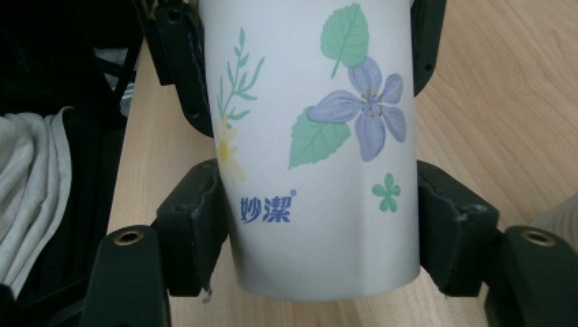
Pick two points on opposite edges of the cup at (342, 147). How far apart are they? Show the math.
Physical size ≈ 5.0 cm
Edges: (216, 152), (414, 145)
Apparent size = √((414 - 216)² + (152 - 145)²) = 198 px
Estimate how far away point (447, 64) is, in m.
0.230
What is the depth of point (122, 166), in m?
0.224
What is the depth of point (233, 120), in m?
0.068
